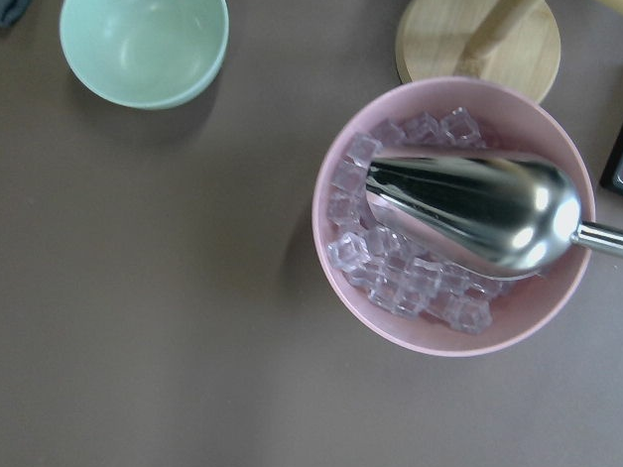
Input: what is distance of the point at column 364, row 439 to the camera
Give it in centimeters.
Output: 41.1 cm.
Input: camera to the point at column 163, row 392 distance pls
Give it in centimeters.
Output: 41.1 cm.
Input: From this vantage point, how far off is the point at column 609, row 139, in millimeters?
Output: 430 mm.
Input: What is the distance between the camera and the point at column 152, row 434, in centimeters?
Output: 40.9 cm.
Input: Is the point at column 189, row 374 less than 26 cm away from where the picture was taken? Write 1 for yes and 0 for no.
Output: 0
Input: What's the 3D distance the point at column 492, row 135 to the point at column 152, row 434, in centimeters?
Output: 38.9 cm.
